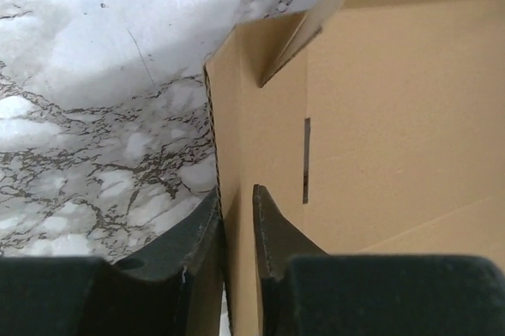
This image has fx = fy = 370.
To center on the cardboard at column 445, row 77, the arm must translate right.
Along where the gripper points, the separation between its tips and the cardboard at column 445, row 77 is 13 centimetres.
